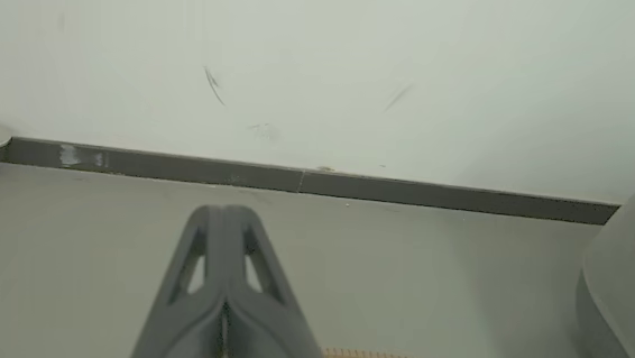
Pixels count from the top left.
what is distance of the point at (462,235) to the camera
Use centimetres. Around 92 centimetres
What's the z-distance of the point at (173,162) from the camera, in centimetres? Around 84 centimetres
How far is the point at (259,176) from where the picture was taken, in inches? Around 34 inches
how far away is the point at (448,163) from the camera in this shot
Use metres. Around 0.91 metres
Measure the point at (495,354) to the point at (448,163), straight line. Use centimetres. Around 30 centimetres
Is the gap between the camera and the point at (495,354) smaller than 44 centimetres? No
